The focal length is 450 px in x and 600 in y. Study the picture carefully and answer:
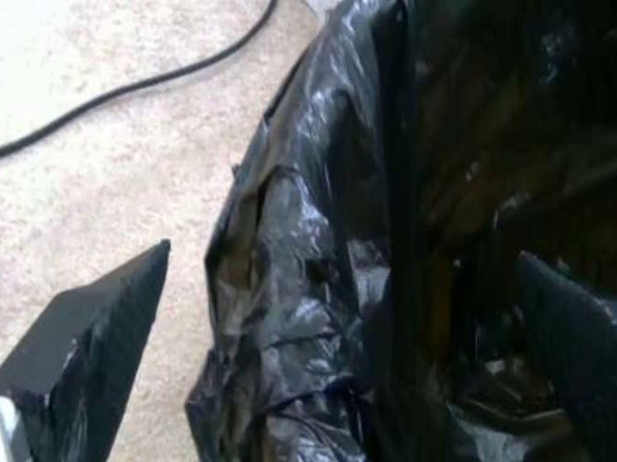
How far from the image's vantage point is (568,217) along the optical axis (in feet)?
0.813

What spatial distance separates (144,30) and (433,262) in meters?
0.413

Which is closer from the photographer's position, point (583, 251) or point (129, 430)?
point (583, 251)

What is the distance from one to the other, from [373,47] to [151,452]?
0.298 metres

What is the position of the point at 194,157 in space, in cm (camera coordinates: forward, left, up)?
(46.1, 11.7, 5.7)

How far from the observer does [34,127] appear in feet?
1.504

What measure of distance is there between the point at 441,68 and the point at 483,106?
0.040m

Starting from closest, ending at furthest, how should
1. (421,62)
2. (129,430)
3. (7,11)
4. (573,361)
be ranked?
(573,361)
(421,62)
(129,430)
(7,11)

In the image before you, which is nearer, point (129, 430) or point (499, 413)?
point (499, 413)

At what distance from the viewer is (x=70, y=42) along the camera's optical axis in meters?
0.512

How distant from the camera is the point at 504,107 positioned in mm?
218

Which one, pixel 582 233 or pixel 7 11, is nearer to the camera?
pixel 582 233

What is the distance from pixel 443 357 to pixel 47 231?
1.190 feet

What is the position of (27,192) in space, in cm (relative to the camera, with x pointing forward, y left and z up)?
(42.7, 27.2, 2.8)

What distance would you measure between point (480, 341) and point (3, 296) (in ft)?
1.307

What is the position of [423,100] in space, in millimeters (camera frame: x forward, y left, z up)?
(194, -50, 42)

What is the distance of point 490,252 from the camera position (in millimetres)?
275

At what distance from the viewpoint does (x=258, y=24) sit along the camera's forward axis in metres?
0.541

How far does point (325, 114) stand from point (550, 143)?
5.88 inches

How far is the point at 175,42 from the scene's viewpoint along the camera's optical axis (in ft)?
1.718

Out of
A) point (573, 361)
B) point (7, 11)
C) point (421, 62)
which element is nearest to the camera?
point (573, 361)

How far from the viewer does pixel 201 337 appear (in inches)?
15.03

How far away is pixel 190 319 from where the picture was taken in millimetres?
388
